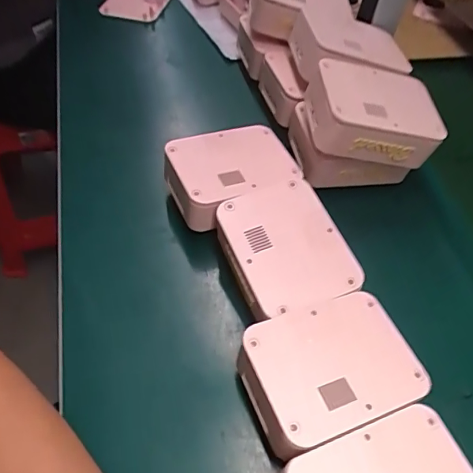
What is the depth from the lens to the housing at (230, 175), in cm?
49.6
